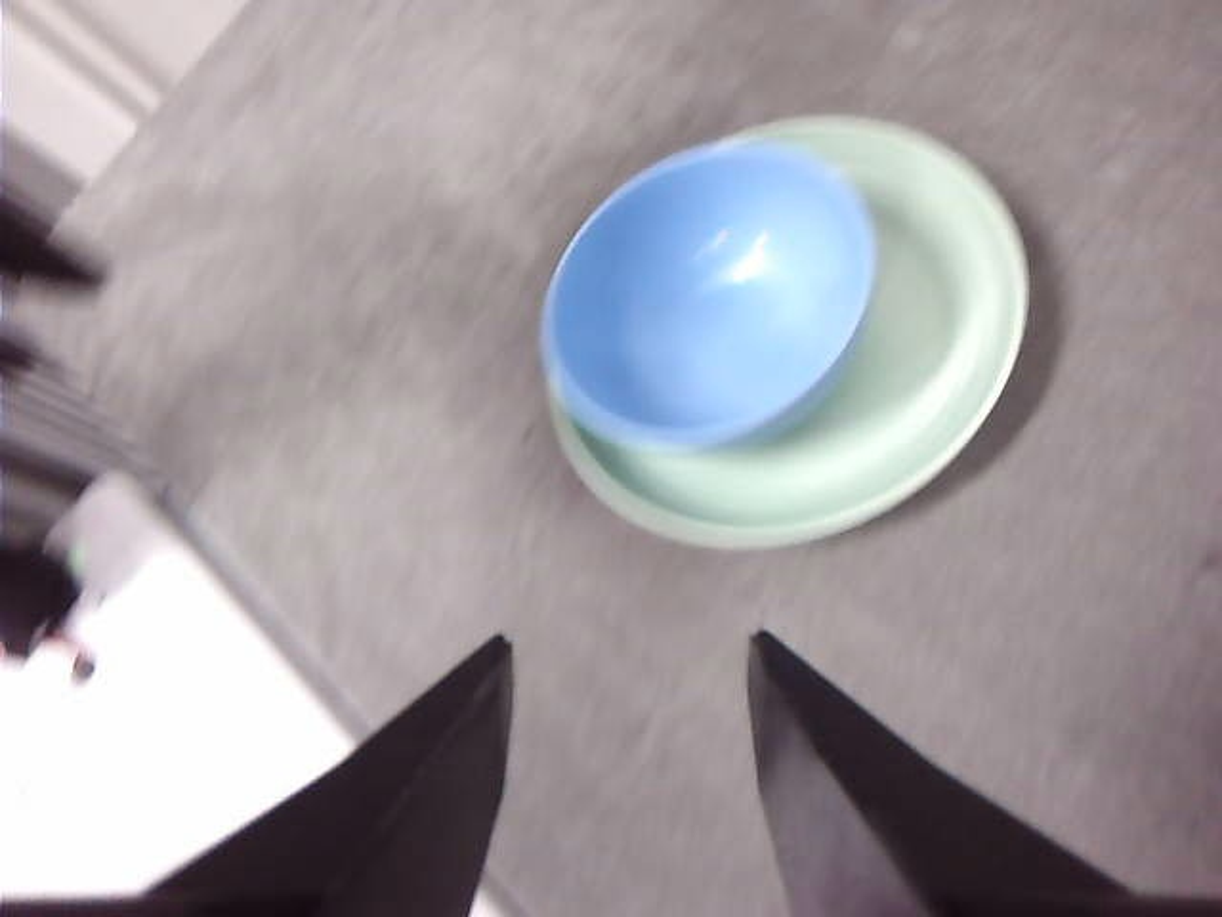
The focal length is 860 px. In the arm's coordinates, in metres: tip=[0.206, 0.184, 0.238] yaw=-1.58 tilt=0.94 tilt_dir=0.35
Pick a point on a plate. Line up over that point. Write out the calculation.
Plate: pixel (927, 371)
Where the gripper would land: (892, 812)
Gap right in the image ≈ 0.036 m
Gap up in the image ≈ 0.163 m
Image right, in the arm's axes = (cos(yaw), sin(yaw)) = (cos(-1.58), sin(-1.58)) = (-0.009, -1.000)
Image up, in the arm's axes = (-sin(yaw), cos(yaw)) = (1.000, -0.009)
Move = gap right · image right + gap up · image up = 0.036 · (-0.009, -1.000) + 0.163 · (1.000, -0.009) = (0.163, -0.037) m
New position = tip + move = (0.206, 0.184) + (0.163, -0.037) = (0.369, 0.147) m
Distance to move = √(0.163² + (-0.037)²) = 0.167 m
Lined up to begin with (within 0.02 m)? 0.167 ≥ 0.02, so no
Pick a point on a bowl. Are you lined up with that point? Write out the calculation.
Bowl: pixel (711, 291)
Where the gripper would land: (892, 812)
Gap right in the image ≈ -0.048 m
Gap up in the image ≈ 0.223 m
Image right, in the arm's axes = (cos(yaw), sin(yaw)) = (cos(-1.58), sin(-1.58)) = (-0.009, -1.000)
Image up, in the arm's axes = (-sin(yaw), cos(yaw)) = (1.000, -0.009)
Move = gap right · image right + gap up · image up = -0.048 · (-0.009, -1.000) + 0.223 · (1.000, -0.009) = (0.223, 0.046) m
New position = tip + move = (0.206, 0.184) + (0.223, 0.046) = (0.429, 0.230) m
Distance to move = √(0.223² + 0.046²) = 0.228 m
Lined up (within 0.02 m)? 0.228 ≥ 0.02, so no
